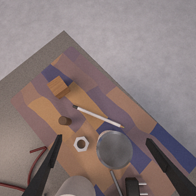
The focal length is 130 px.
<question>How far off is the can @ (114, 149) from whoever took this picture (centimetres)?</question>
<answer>18.9 cm</answer>
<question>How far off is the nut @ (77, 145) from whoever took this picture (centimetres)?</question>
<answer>30.3 cm</answer>
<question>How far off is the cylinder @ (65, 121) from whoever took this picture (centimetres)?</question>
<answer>28.0 cm</answer>
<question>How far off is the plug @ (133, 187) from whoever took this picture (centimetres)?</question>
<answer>27.8 cm</answer>
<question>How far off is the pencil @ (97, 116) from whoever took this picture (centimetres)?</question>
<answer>32.6 cm</answer>
